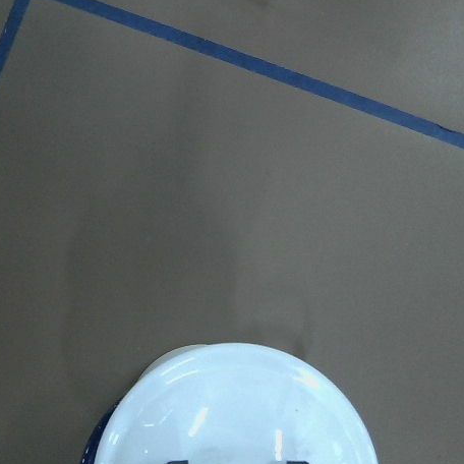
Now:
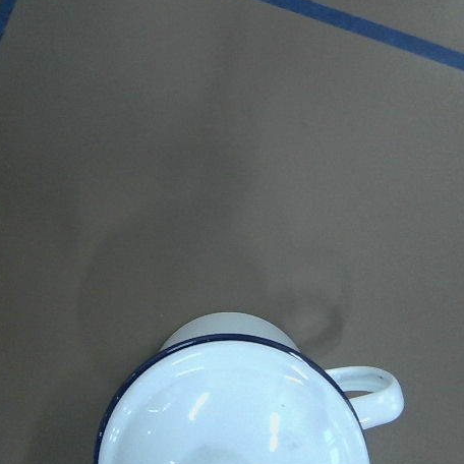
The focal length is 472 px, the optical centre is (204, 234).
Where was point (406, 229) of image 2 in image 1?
[360, 269]
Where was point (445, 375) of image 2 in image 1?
[396, 402]
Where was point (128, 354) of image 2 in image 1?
[107, 385]
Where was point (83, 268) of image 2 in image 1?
[66, 304]
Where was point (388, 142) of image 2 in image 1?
[343, 191]
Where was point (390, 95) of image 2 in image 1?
[345, 149]
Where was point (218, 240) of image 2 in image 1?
[191, 279]
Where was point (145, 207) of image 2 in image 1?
[124, 247]
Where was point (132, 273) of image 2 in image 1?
[112, 309]
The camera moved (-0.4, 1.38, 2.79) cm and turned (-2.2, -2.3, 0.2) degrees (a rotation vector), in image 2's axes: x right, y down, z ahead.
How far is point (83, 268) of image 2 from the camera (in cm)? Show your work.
In image 1: (66, 304)
Lens distortion: small
Corrected for the turn = (66, 304) rotated by (2.2, 2.3, -0.2) degrees = (87, 285)
Parallax in y = 285 − 268 = 17 px
Pixels from centre = 285 − 234 = 51 px
Depth = (focal length × move down − pixels from centre × move ahead) / parallax = (472 × 1.38 − 51 × 2.79) / 17 = (651.36 − 142.29) / 17 = 509.07 / 17 = 29.9 cm
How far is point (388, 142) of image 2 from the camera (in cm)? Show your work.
In image 1: (343, 191)
Lens distortion: small
Corrected for the turn = (343, 191) rotated by (2.2, 2.3, -0.2) degrees = (364, 171)
Parallax in y = 171 − 142 = 29 px
Pixels from centre = 171 − 234 = -63 px
Depth = (focal length × move down − pixels from centre × move ahead) / parallax = (472 × 1.38 − (-63) × 2.79) / 29 = (651.36 − (-175.77)) / 29 = 827.13 / 29 = 28.5 cm
